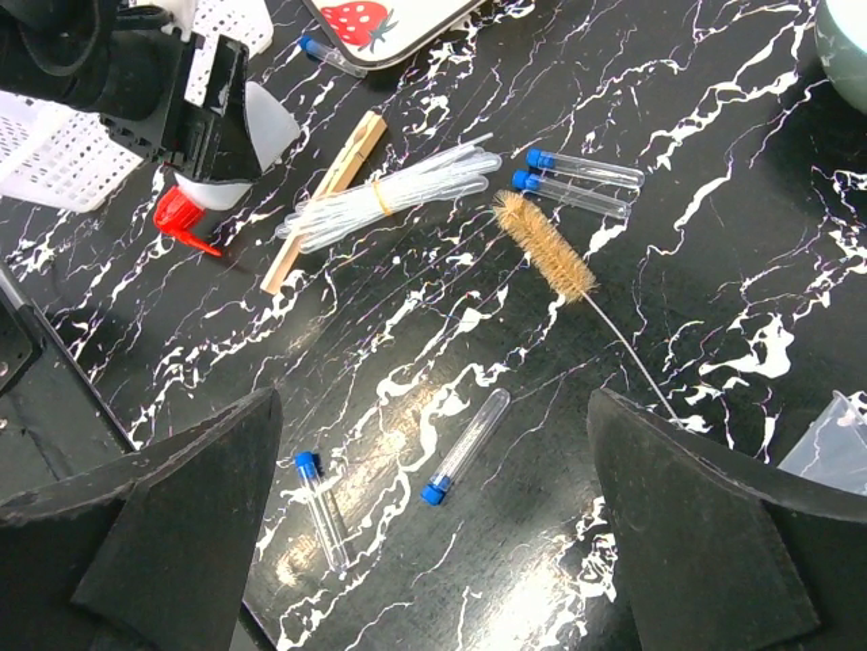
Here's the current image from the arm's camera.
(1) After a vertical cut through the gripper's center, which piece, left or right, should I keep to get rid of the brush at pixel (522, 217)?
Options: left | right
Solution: left
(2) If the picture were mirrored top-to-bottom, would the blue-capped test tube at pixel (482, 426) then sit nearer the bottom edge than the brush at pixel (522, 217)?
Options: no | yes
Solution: no
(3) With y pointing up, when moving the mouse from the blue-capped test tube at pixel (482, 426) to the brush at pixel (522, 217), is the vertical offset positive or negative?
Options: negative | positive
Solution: positive
